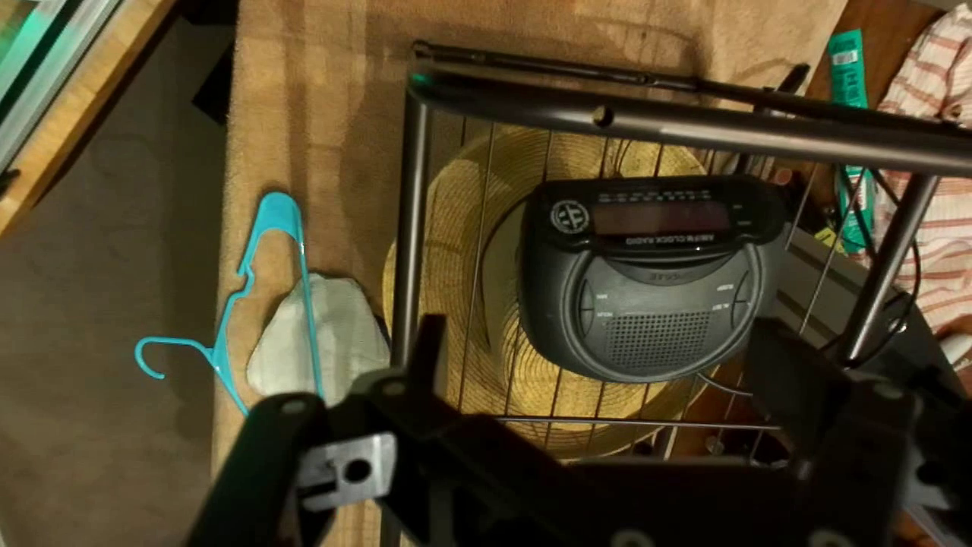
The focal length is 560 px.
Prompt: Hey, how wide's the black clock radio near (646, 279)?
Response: About 0.13 m, judging by the image.

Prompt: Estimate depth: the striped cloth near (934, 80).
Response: Its depth is about 0.62 m.

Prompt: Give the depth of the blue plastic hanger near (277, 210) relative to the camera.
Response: Roughly 0.58 m from the viewpoint.

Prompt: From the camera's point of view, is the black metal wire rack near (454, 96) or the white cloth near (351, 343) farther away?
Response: The white cloth, by depth.

